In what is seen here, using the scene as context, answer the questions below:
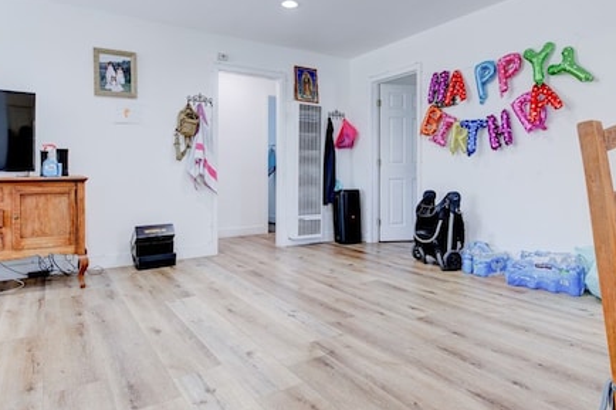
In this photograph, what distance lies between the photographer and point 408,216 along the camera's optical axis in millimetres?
5351

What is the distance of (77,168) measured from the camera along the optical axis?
373cm

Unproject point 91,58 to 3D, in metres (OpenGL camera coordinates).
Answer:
(-2.03, 1.39, -3.73)

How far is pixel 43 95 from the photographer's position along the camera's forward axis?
355 cm

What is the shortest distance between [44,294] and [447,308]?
114 inches

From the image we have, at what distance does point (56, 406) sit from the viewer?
1.65 meters

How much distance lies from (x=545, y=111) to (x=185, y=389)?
323 cm

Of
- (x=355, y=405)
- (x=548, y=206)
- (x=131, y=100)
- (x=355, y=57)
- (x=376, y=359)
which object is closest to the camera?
(x=355, y=405)

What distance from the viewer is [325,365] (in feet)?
6.33

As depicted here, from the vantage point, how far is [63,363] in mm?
1991

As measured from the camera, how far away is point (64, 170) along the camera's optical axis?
342 centimetres

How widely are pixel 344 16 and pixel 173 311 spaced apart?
303 centimetres

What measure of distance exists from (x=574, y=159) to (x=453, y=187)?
1.17 metres

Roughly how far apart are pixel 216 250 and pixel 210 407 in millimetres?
3002

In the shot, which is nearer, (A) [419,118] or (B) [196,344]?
(B) [196,344]

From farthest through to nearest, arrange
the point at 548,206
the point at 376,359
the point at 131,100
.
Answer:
the point at 131,100 > the point at 548,206 > the point at 376,359

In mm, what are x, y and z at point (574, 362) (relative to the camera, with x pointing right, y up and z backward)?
(1242, -725, -1898)

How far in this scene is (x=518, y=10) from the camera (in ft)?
10.9

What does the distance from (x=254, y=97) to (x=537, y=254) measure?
4.26 m

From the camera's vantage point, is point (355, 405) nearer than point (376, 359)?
Yes

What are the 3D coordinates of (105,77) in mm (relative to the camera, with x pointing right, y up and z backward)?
(-1927, 1233, -3801)

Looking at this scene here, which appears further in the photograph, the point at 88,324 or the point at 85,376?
the point at 88,324

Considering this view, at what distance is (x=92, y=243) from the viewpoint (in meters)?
3.86
